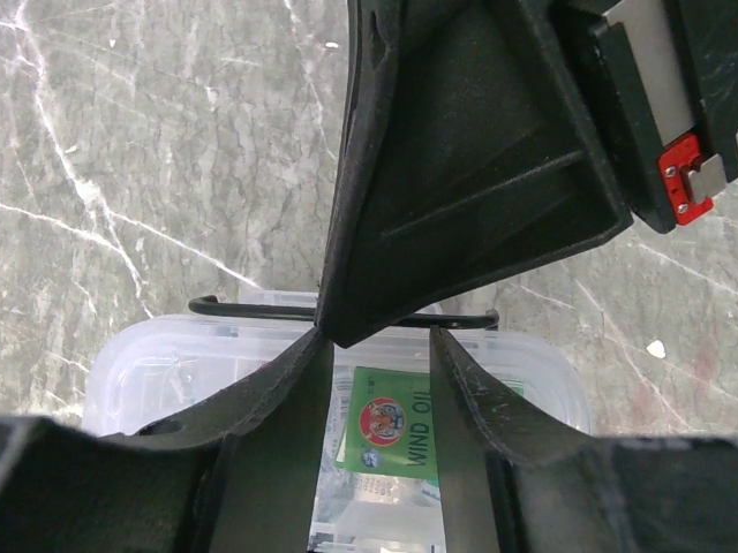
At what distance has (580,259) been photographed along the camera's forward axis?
0.27 m

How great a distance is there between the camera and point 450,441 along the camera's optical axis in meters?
0.10

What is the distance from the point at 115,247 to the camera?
12.96 inches

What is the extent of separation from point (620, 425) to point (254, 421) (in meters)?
0.24

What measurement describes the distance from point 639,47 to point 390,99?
4.2 centimetres

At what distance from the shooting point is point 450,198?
11.0cm

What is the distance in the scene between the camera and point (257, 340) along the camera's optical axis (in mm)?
167

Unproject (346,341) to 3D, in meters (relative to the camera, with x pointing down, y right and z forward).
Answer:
(0.017, -0.006, 0.134)

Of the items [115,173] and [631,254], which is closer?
[631,254]

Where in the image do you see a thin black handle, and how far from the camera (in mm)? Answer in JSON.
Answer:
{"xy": [248, 310], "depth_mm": 170}

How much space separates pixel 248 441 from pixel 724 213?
0.956 ft

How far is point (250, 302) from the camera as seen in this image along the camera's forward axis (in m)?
0.31

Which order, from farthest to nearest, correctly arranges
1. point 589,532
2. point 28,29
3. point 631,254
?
point 28,29 → point 631,254 → point 589,532

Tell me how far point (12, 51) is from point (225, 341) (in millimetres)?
331

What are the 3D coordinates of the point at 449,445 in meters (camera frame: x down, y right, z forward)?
(0.032, 0.016, 0.095)

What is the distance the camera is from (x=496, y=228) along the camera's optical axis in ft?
0.38

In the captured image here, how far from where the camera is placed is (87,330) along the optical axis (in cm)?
32.7

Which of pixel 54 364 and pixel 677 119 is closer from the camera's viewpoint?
pixel 677 119
